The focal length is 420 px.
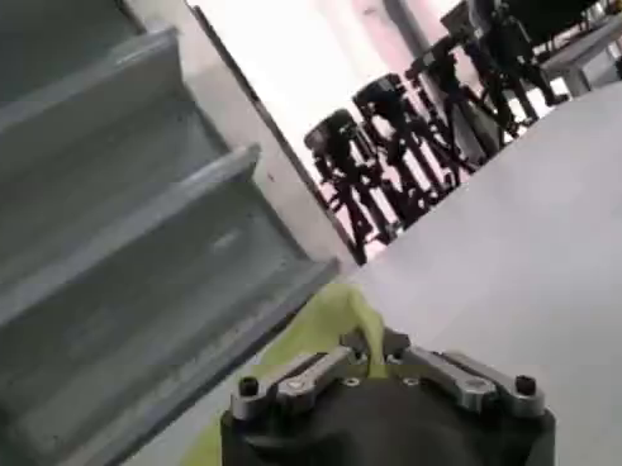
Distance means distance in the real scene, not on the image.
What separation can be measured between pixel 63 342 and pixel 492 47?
1733mm

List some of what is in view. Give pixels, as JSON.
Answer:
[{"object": "yellow-green cloth", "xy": [323, 333]}]

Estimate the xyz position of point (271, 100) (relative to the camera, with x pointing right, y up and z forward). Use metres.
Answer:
(-0.147, 0.510, 1.637)

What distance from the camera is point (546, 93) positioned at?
1.45 m

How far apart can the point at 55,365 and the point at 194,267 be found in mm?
451

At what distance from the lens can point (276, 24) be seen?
1706 mm

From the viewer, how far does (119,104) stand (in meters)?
1.23

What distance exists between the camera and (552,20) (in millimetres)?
1662

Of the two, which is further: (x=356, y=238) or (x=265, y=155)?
(x=356, y=238)

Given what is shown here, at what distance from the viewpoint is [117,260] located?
1282 millimetres

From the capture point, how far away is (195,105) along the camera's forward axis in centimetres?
142.3

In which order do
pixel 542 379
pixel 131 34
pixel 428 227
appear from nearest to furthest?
pixel 542 379 → pixel 428 227 → pixel 131 34

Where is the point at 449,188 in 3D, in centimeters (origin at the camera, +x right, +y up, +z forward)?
(47.8, 15.5, 140.8)

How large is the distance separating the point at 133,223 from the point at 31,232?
48.0 cm

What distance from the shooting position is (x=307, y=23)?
1757 mm

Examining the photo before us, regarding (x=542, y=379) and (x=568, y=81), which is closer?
(x=542, y=379)

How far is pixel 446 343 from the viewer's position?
32.0 cm

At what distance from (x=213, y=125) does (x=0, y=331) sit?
0.84 meters
